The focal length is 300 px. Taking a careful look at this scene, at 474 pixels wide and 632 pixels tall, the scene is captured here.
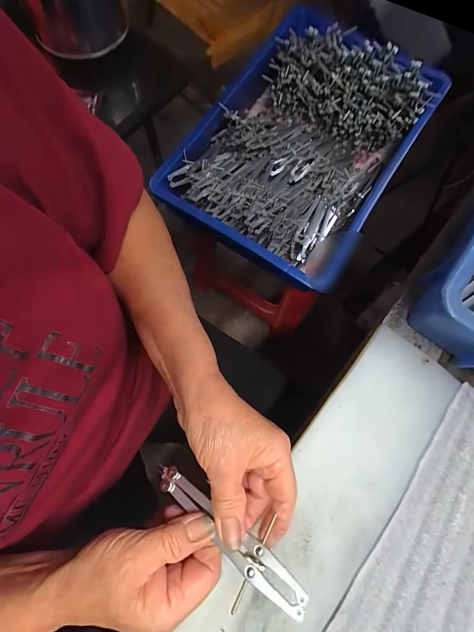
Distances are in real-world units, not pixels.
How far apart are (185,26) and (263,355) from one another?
3.261ft

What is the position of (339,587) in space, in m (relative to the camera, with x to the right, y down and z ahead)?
(0.079, 0.210, 0.231)

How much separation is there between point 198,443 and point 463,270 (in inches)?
8.81

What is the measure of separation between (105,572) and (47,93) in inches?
10.51

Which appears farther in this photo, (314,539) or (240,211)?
(240,211)

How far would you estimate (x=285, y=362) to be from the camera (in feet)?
3.552

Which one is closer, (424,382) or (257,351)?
(424,382)

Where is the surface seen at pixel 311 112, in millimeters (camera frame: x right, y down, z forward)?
(124, -337, 514)

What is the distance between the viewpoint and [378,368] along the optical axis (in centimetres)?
26.9

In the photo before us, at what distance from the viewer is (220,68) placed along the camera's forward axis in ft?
2.877

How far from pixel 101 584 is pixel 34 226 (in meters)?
0.209

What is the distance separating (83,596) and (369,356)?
0.263m

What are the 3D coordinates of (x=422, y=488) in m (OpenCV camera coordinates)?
(0.157, 0.147, 0.256)

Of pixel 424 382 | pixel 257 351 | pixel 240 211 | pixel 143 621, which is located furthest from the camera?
pixel 257 351

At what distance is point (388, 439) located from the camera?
10.28 inches

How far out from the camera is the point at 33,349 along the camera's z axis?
171 millimetres

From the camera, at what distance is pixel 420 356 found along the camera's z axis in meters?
0.276

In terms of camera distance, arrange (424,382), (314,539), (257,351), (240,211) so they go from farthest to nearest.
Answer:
(257,351), (240,211), (424,382), (314,539)

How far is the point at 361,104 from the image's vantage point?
1.567 feet

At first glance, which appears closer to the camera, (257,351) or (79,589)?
(79,589)

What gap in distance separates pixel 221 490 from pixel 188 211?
13.98 inches

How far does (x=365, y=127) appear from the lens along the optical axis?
491mm

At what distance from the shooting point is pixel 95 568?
179mm
